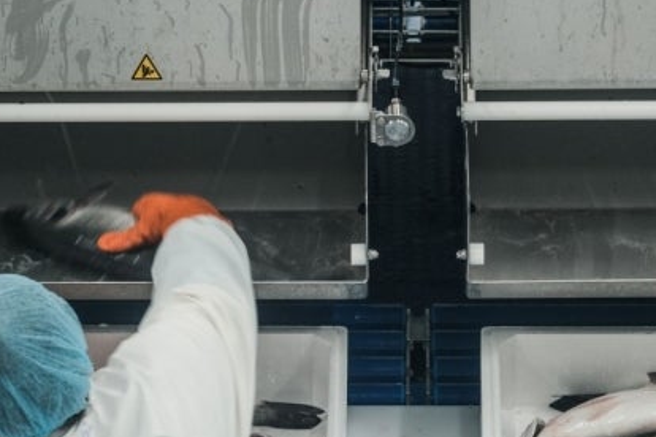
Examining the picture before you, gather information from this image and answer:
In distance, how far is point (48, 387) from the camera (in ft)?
7.88

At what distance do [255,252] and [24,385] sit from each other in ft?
4.68

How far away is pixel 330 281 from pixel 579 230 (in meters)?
0.53

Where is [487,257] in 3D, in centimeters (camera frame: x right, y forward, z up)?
(32, 375, -8)

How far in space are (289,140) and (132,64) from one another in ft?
1.50

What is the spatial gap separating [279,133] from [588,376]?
82 cm

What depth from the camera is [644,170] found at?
3.90 m

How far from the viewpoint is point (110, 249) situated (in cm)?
312

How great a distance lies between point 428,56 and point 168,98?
814 mm

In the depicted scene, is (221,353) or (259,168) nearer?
(221,353)

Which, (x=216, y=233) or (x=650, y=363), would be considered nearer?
(x=216, y=233)

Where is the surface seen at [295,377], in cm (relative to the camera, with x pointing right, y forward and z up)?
(-7, 388, -33)

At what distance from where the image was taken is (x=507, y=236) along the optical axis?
380 cm

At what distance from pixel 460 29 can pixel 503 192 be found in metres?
0.38

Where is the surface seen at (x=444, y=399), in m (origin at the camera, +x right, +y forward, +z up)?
(0.25, 3.95, -0.38)

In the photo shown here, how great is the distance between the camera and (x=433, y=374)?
3981 millimetres

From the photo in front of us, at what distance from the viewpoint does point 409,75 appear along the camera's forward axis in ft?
14.4

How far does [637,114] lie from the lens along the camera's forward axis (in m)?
3.50

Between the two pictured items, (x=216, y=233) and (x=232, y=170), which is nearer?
(x=216, y=233)

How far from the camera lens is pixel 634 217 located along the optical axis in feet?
12.6

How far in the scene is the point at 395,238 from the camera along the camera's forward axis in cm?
416
